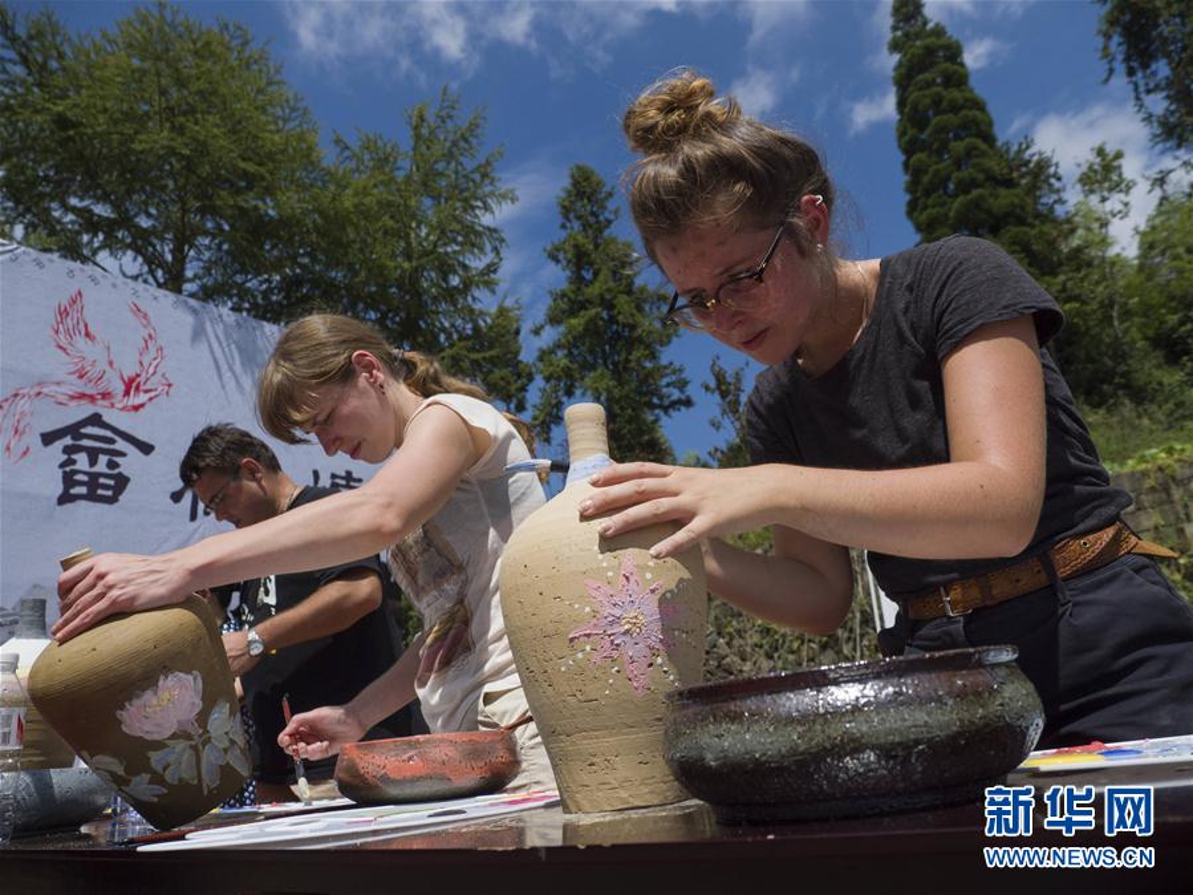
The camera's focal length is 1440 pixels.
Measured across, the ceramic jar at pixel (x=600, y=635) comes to 0.6 ft.
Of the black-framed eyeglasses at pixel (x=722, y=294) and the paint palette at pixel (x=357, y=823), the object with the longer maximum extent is the paint palette.
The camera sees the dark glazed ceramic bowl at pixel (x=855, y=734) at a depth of 3.4 ft.
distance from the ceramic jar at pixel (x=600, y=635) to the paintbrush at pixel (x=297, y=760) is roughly 2.5 ft
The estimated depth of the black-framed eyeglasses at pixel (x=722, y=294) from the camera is 5.1 ft.
